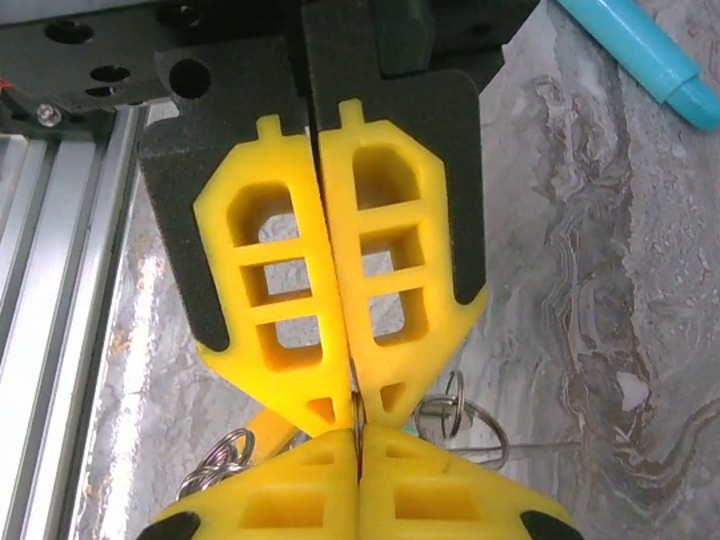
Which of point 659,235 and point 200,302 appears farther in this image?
point 659,235

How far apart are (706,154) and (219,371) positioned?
39.4 centimetres

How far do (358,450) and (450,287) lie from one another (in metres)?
0.032

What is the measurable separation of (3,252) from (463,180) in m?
0.301

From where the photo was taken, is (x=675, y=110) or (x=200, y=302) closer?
(x=200, y=302)

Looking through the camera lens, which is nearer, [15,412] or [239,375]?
[239,375]

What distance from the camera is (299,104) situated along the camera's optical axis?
83mm

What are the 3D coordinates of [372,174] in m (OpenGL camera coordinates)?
(0.002, 0.017, -0.093)

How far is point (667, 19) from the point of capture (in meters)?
0.413

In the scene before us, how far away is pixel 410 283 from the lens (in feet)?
0.303

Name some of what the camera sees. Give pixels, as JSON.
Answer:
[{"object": "split ring", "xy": [456, 411]}]

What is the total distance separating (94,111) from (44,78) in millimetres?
269

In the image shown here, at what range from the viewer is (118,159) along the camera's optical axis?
0.322m

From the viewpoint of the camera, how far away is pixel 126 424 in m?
0.264

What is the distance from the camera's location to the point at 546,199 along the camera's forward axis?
0.338 metres

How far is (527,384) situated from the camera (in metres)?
0.291

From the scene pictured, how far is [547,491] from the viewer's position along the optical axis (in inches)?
10.66

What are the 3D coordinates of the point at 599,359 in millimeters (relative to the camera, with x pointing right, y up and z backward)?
(137, -51, -300)
